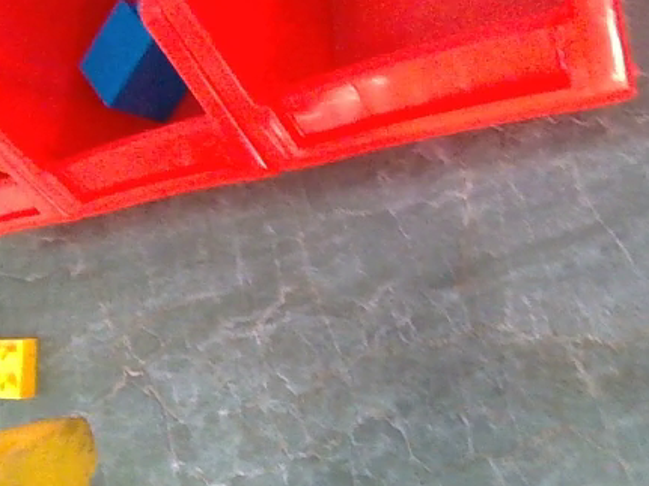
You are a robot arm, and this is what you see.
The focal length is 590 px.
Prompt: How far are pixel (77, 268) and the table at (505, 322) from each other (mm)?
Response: 236mm.

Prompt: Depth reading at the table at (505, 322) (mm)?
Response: 190mm.

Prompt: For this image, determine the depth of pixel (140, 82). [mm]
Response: 263mm.

